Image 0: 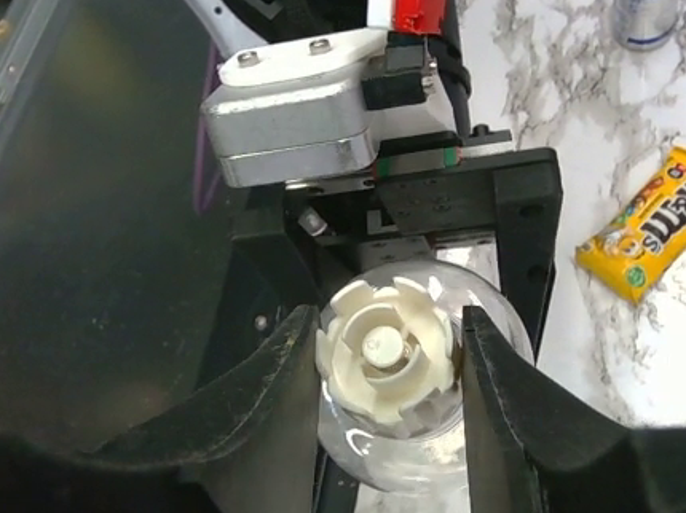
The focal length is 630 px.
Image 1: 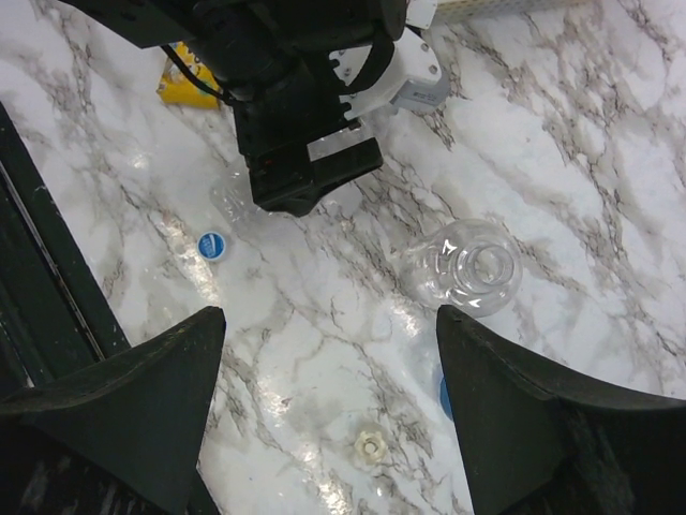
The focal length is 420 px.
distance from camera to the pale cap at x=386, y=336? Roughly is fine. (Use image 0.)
0.13 m.

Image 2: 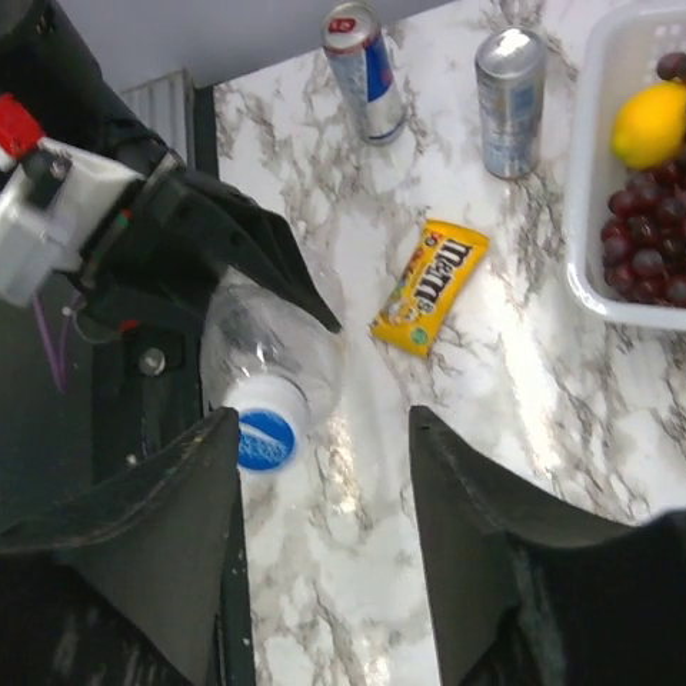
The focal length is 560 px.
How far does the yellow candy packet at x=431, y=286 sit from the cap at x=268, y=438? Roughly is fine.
0.34 m.

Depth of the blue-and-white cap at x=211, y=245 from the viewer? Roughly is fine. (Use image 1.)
0.41 m.

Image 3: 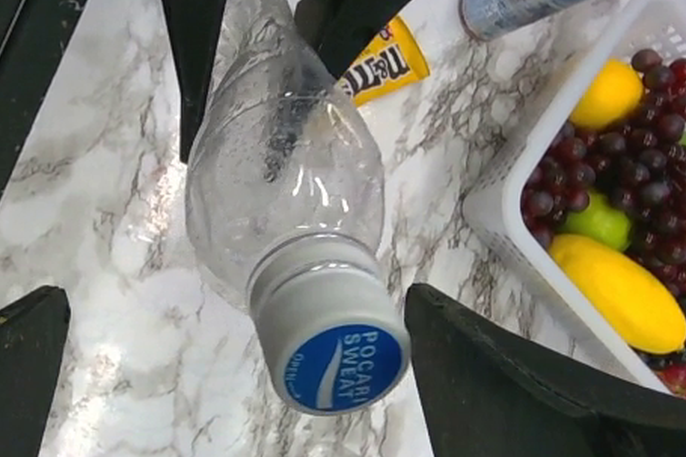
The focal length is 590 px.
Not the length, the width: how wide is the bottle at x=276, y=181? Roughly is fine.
0.06 m.

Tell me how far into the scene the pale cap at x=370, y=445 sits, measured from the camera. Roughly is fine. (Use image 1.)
0.41 m.

